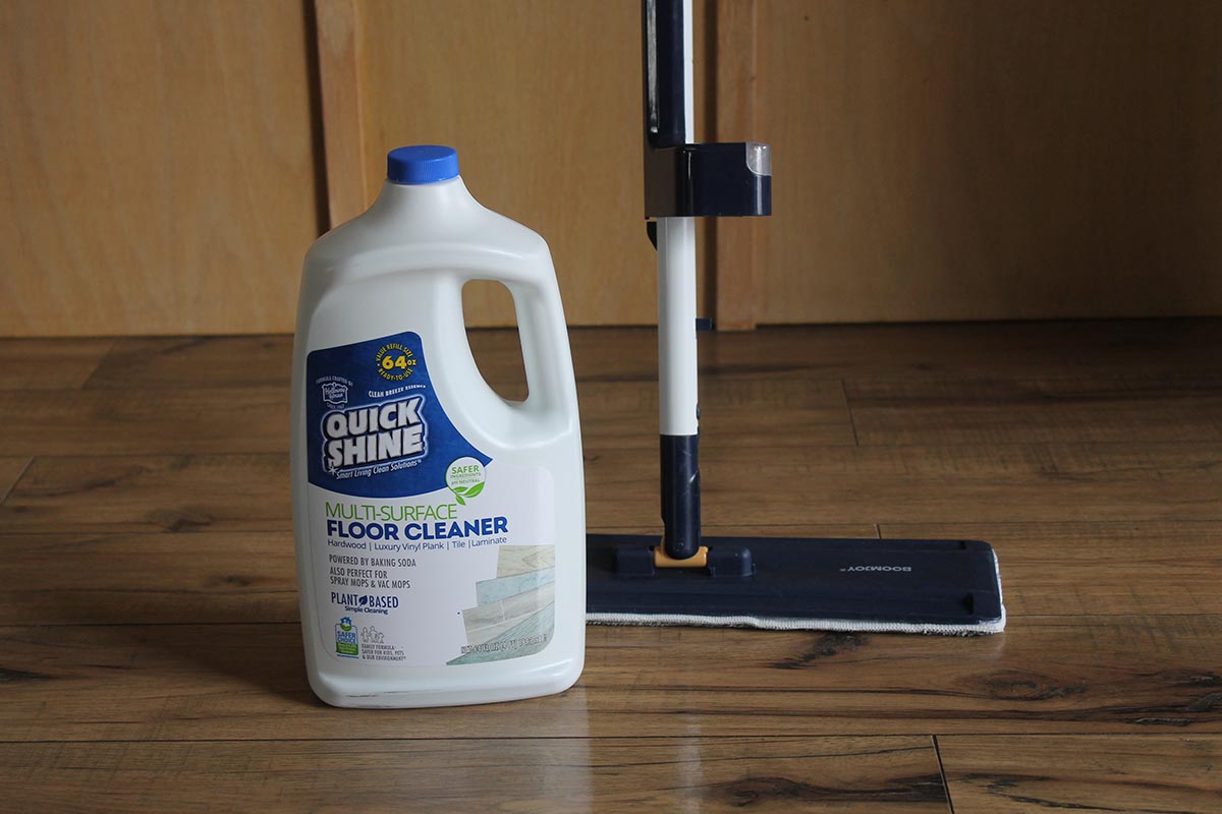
From the image, the width of the bottle handle located at (543, 346) is estimated at 1 inch.
The physical width of the bottle label located at (418, 520) comes out to 5 inches.
The longest side of the white plastic bottle located at (434, 458) is approximately 12 inches.
Looking through the camera, the bottle handle located at (543, 346) is about 44 inches away.
